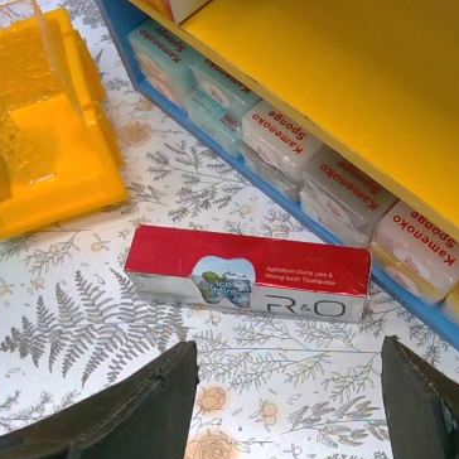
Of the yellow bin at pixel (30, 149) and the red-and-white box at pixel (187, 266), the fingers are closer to the red-and-white box.
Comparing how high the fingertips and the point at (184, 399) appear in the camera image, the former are higher.
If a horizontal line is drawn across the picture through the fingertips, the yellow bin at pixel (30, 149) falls above it.
